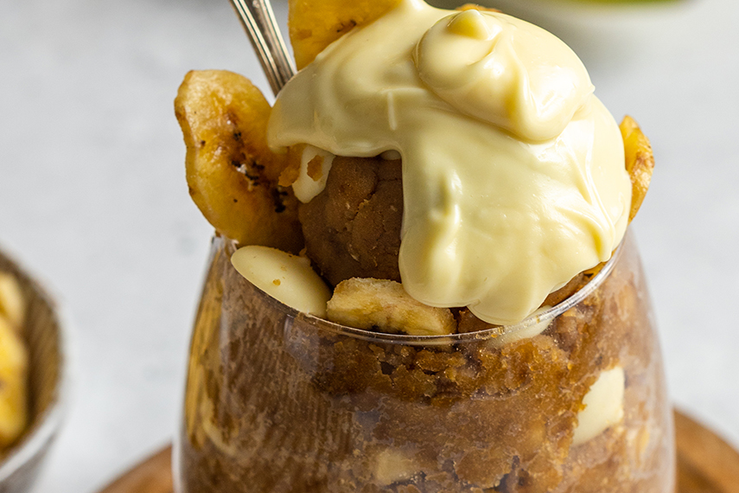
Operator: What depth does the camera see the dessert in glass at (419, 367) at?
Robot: About 32.4 cm.
